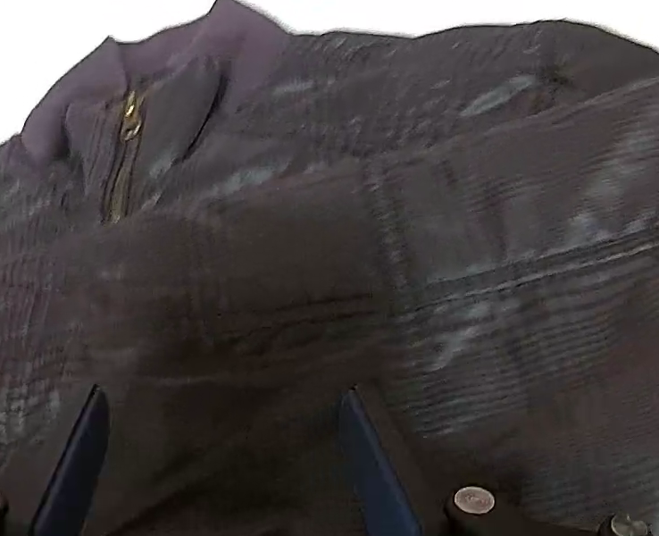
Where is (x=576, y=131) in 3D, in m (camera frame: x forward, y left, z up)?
(0.177, -0.090, 0.046)

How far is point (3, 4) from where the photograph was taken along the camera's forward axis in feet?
1.328

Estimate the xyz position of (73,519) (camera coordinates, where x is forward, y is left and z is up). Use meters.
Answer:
(0.081, 0.043, -0.045)

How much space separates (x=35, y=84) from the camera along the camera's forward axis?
15.40 inches

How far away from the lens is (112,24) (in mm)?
396

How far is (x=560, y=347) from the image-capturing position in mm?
147

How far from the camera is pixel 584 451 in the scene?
13.0 centimetres

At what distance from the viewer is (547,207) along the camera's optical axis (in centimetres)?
16.8

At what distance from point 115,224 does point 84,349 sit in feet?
0.191

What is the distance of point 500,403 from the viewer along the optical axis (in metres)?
0.145

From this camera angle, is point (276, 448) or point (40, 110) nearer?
point (276, 448)

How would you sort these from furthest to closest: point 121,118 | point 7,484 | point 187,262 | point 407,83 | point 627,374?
1. point 121,118
2. point 407,83
3. point 187,262
4. point 627,374
5. point 7,484

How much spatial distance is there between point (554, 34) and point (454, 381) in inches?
6.12

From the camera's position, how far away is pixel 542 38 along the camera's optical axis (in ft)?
0.688

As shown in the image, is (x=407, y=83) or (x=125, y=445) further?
(x=407, y=83)

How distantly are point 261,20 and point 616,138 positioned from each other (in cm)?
19.9

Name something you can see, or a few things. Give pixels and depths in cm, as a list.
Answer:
- jacket [388, 262]: 17.4 cm

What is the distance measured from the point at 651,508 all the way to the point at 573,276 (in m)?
0.072
